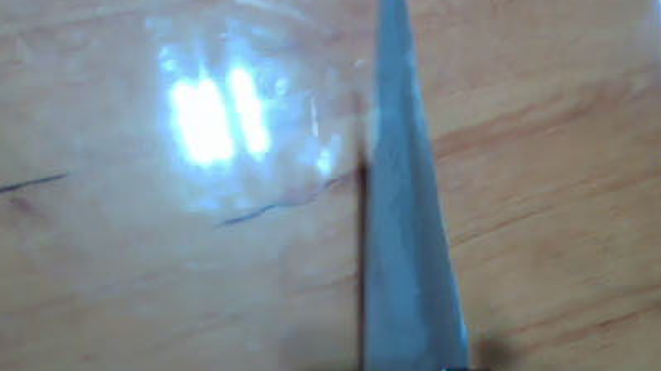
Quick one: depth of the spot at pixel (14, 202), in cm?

The camera is 52.1 cm from the spot at pixel (14, 202).

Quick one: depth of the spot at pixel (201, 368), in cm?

The camera is 52.8 cm from the spot at pixel (201, 368).

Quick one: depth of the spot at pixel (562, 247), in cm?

The camera is 55.3 cm from the spot at pixel (562, 247).

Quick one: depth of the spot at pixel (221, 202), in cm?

The camera is 53.3 cm from the spot at pixel (221, 202).

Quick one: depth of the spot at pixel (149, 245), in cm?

The camera is 52.8 cm from the spot at pixel (149, 245).

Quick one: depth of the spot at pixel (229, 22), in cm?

The camera is 53.9 cm from the spot at pixel (229, 22).

